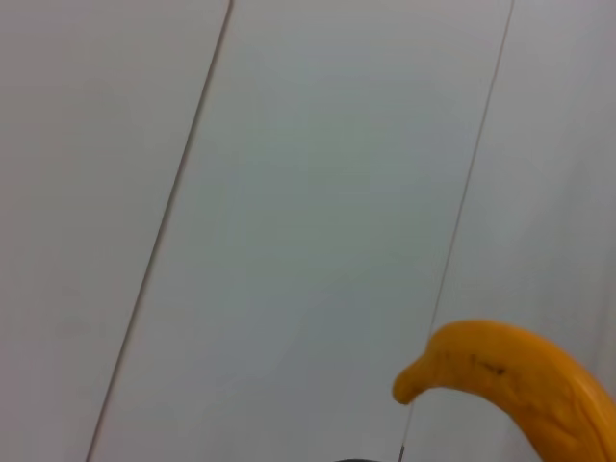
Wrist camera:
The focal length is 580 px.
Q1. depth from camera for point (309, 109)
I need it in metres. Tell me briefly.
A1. The camera is 0.448 m from point (309, 109).

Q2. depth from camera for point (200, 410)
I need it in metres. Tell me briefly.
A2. The camera is 0.406 m from point (200, 410).

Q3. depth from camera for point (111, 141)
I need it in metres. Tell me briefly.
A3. The camera is 0.330 m from point (111, 141).

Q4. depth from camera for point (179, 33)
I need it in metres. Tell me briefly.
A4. The camera is 0.354 m from point (179, 33).

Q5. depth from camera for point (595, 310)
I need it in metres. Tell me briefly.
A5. The camera is 1.072 m from point (595, 310).

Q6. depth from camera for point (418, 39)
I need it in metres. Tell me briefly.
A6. The camera is 0.546 m from point (418, 39).

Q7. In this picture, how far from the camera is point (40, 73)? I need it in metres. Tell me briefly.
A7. It's 0.297 m away.

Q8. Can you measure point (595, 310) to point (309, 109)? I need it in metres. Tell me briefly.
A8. I get 0.849 m.

